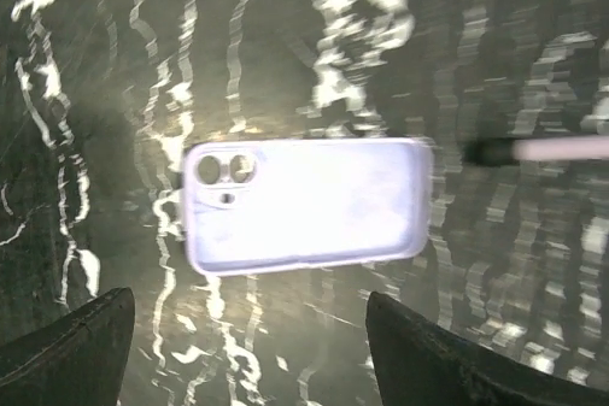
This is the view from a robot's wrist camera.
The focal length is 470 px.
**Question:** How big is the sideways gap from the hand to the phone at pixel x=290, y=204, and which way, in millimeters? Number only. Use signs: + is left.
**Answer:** -22

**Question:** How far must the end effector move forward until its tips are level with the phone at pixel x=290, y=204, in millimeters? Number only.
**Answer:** 119

